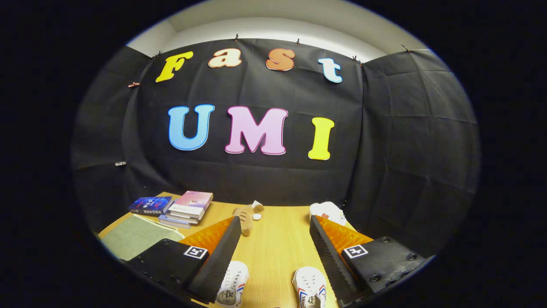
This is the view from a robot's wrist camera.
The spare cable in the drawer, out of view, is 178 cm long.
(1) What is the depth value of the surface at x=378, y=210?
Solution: Approx. 70.0cm.
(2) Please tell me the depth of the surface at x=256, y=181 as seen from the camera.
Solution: Approx. 86.2cm.
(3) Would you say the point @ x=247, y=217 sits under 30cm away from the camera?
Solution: No.
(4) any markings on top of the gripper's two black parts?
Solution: Yes, each has a black-and-white square marker on it.
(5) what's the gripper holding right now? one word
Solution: Nothing
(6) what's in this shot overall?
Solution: A fisheye view of a wooden table with white shoes, a stack of books and a few other items, in front of a black curtain with colorful letters on it.
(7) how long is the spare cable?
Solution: 178 cm
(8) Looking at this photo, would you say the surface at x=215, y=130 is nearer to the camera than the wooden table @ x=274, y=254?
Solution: No.
